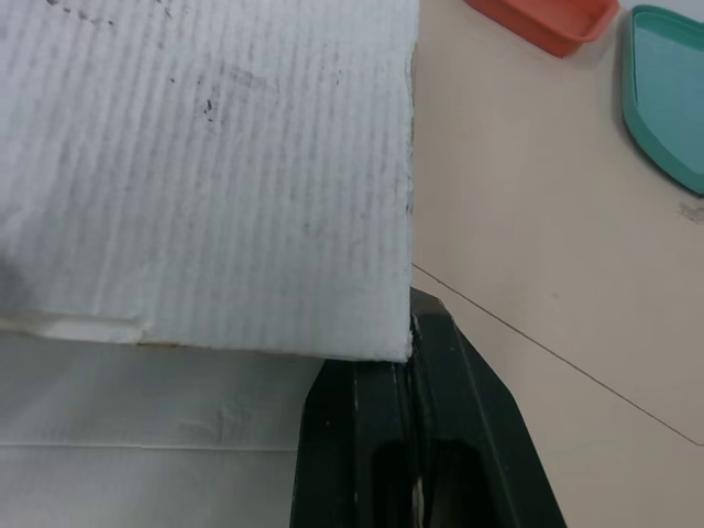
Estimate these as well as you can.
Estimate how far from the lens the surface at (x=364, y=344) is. Estimated at 6.2 centimeters.
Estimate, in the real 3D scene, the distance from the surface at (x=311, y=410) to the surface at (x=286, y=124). Looks like 4.3 centimeters.
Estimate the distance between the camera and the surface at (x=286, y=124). The camera is 6.6 centimeters from the surface at (x=286, y=124).
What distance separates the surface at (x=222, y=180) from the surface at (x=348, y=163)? About 1.9 centimeters.
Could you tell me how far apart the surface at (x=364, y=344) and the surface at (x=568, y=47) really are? Somewhere around 32.2 centimeters.
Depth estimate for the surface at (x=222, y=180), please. It's roughly 6.3 centimeters from the lens.
